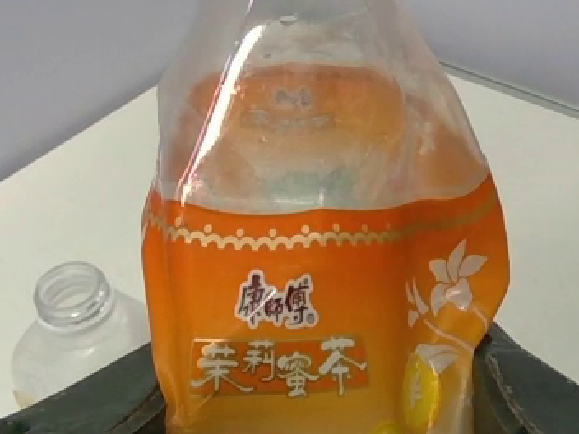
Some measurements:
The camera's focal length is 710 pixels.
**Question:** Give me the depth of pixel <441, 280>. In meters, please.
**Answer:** 0.097 m.

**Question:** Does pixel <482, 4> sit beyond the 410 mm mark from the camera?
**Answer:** Yep.

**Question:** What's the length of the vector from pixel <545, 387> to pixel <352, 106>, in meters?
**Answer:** 0.044 m.

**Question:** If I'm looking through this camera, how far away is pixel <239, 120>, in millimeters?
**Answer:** 89 mm.

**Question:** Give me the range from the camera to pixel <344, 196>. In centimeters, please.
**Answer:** 8.7 cm.

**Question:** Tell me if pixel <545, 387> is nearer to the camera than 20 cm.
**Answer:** Yep.

